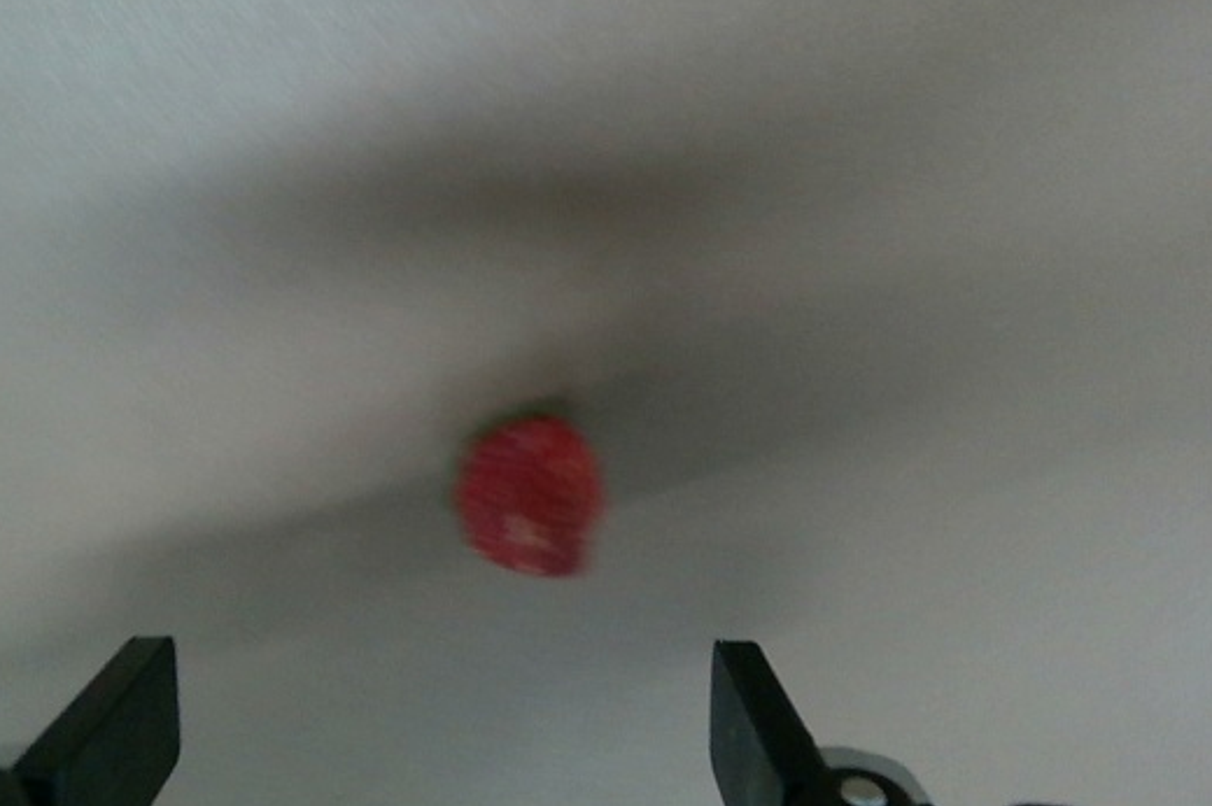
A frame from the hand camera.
i need the depth for the red strawberry at (530, 495)
A rough figure will do. Reply in plain English.
Answer: It's about 17 centimetres away.
How wide must the gripper open to fit around the red strawberry at (530, 495)? A rough figure will do. Reply in plain English.
Answer: About 3 centimetres, judging by the image.
